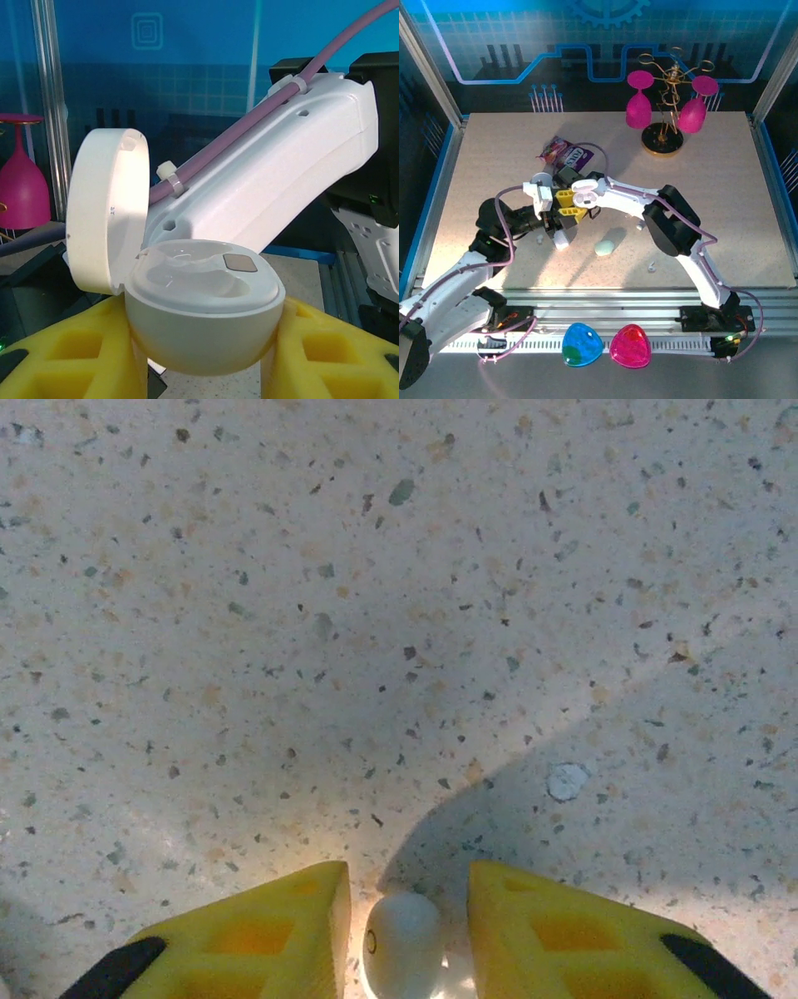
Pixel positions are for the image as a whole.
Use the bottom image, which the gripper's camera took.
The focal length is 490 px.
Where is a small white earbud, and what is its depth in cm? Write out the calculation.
Location: (401, 943)
Edge pixels: (364, 944), (443, 944)
Size in the image = 443 - 364 = 79 px
Physical size: about 1.5 cm
Distance = focal length * physical size / size in the image = 490 * 1.5 / 79 = 9.3 cm
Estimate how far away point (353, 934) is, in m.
0.100
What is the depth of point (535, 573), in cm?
9.2
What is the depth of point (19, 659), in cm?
9.3
